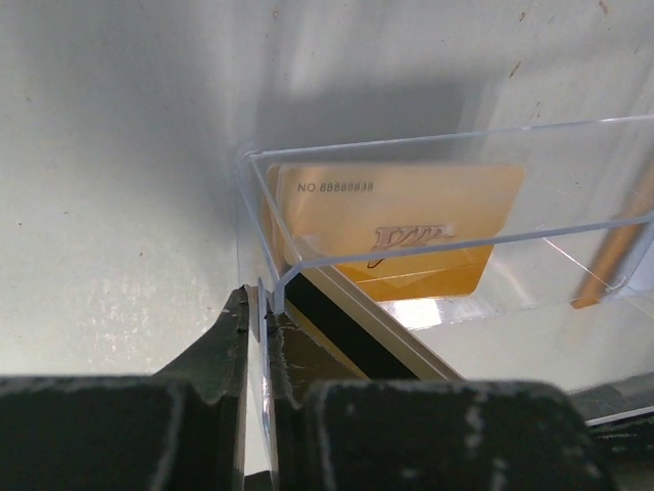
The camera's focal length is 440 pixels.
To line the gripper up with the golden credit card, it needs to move 3.2 cm to the right.
